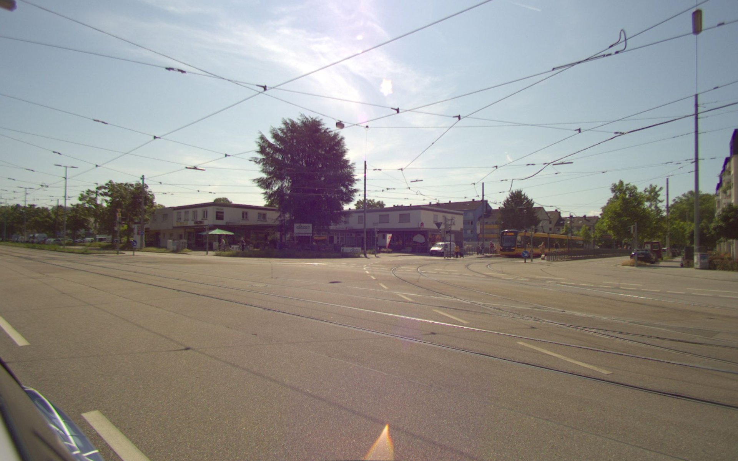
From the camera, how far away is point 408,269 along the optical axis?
24.5 meters

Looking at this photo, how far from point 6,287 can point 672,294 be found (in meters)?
21.4

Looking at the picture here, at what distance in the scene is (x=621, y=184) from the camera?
3501cm

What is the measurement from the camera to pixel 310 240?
53.5 meters

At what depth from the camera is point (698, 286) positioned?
16752mm

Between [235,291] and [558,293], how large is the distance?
34.4 ft

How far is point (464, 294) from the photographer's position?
38.5 ft

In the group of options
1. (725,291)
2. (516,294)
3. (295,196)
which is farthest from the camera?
(295,196)

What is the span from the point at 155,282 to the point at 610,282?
64.3 feet

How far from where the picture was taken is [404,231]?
59790mm

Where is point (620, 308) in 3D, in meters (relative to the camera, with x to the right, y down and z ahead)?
(6.35, 1.91, 9.49)

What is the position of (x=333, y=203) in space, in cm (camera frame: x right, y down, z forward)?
(-407, -338, 5248)

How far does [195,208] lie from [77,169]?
1592cm

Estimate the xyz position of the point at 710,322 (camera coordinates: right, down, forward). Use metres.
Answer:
(7.14, 1.87, 7.90)

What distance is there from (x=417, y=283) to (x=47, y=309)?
11477 millimetres

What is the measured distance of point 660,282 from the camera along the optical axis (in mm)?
18598

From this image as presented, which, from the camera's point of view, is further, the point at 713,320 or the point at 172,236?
the point at 172,236

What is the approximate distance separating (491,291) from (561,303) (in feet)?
9.18

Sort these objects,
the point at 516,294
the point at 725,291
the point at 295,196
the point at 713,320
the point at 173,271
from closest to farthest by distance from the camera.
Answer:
the point at 713,320, the point at 516,294, the point at 725,291, the point at 173,271, the point at 295,196

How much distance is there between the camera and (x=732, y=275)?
2248 centimetres

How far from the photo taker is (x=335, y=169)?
171 feet

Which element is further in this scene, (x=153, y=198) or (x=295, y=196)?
(x=153, y=198)

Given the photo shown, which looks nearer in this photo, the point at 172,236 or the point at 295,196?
the point at 295,196
